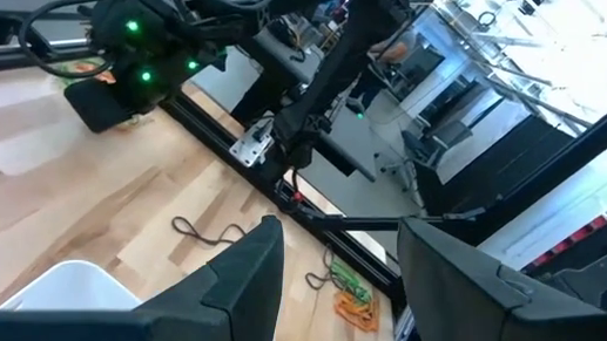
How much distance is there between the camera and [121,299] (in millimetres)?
304

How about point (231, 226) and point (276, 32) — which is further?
point (276, 32)

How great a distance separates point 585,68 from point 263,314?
5269mm

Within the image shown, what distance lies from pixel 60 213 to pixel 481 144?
4582 millimetres

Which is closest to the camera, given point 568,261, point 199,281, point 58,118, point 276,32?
point 199,281

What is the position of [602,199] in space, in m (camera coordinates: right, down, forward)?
(2.854, 0.280, 3.564)

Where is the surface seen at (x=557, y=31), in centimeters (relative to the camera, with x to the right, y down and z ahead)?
(300.3, -165.5, 440.7)

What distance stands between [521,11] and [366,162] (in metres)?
4.63

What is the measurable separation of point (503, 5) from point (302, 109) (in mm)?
5043

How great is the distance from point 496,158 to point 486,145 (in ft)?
0.90

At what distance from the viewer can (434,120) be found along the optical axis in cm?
513.8

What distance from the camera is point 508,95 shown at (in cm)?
475.1

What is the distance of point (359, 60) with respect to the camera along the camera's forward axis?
1.918 ft

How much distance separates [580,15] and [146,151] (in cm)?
521.5

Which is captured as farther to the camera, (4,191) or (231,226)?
(231,226)

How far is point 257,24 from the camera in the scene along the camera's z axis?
1.467 feet

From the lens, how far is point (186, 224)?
20.68 inches

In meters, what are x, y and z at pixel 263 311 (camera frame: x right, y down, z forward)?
(-0.008, 0.029, 0.079)

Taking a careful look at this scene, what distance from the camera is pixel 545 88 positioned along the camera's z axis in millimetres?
4461

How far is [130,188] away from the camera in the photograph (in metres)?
0.50

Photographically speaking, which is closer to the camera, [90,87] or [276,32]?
[90,87]

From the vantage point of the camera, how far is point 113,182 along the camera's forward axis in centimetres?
48.7

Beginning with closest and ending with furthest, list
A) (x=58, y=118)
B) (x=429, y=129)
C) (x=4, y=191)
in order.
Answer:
(x=4, y=191)
(x=58, y=118)
(x=429, y=129)
